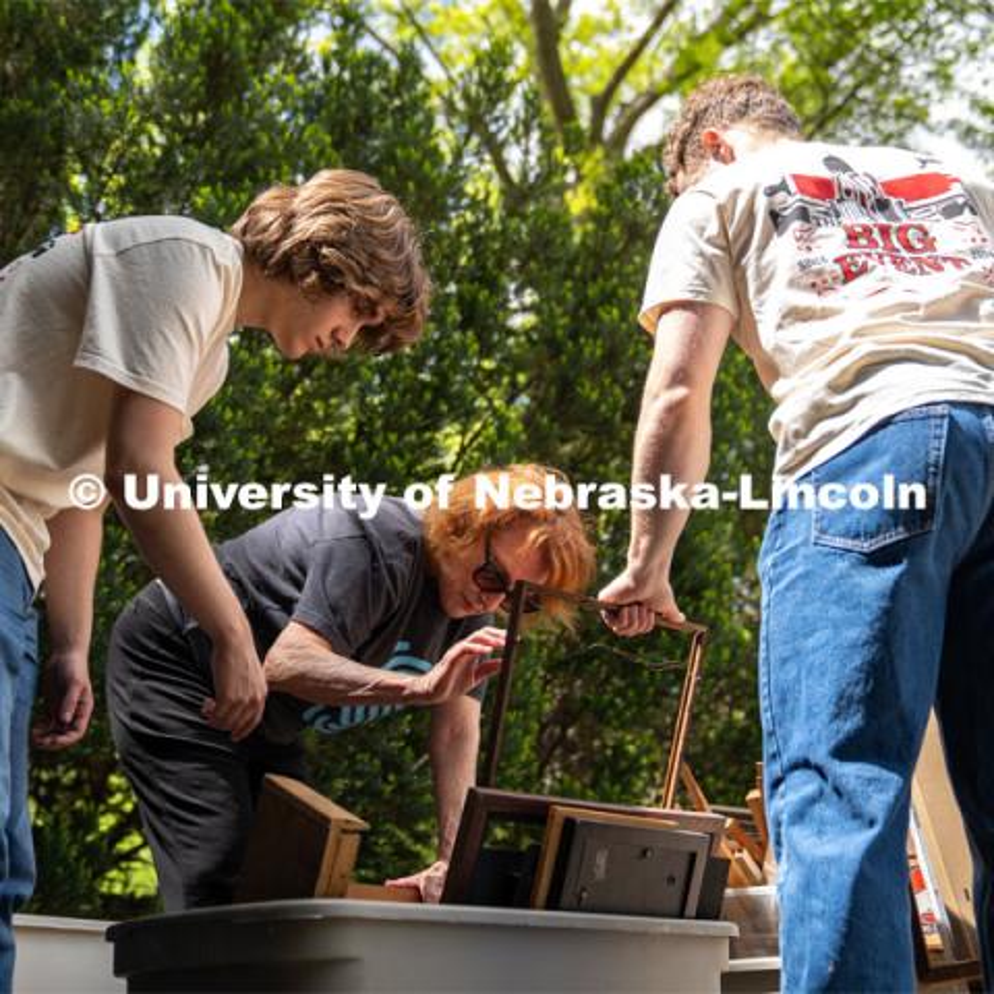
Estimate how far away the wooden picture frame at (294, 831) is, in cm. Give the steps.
Edge pixels: (279, 775), (246, 902)
Real size ≈ 19.1 cm
Size in the image = sqrt((279 - 246)^2 + (902 - 775)^2) = 131 px
Focal length ≈ 1450 px
Depth = focal length * real size / size in the image = 1450 * 19.1 / 131 = 211.4 cm
